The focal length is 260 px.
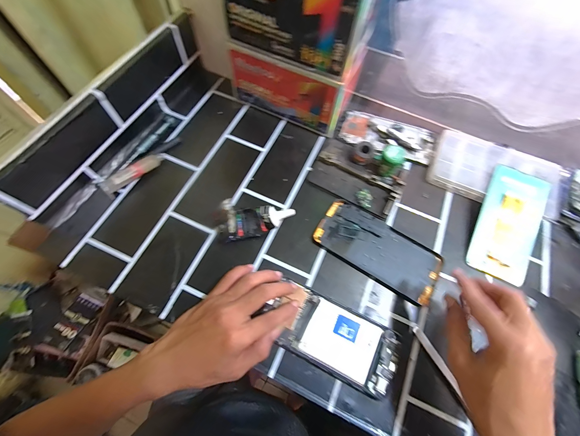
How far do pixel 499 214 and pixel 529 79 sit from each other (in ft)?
0.565

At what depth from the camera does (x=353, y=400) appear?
0.276 meters

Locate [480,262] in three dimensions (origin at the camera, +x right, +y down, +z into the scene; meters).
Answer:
(0.252, 0.059, 0.342)

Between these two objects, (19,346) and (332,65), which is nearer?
(332,65)

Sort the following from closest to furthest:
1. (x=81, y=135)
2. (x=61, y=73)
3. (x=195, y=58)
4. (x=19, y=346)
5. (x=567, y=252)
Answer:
1. (x=81, y=135)
2. (x=567, y=252)
3. (x=195, y=58)
4. (x=61, y=73)
5. (x=19, y=346)

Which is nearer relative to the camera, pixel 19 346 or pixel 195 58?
pixel 195 58

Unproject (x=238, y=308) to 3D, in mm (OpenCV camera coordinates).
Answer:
(-52, 91, 262)

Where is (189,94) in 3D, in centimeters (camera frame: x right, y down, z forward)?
(-17.7, -21.7, 45.7)

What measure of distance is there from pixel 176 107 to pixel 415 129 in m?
0.407

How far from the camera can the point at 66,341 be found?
2.674 ft

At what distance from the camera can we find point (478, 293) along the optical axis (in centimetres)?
24.1

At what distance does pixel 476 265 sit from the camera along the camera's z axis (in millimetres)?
341

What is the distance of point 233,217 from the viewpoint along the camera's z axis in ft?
1.078

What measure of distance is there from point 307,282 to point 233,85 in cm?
33.1

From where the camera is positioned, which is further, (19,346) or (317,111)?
(19,346)

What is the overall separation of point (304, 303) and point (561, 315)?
12.90 inches

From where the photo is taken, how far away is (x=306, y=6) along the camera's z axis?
276mm

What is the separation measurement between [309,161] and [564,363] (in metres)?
0.402

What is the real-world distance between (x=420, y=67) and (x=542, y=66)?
135mm

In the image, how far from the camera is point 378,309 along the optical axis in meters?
0.315

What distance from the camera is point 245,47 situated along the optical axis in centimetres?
35.4

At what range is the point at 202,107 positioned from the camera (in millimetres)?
433

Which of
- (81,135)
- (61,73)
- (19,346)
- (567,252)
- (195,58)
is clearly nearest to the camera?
(81,135)
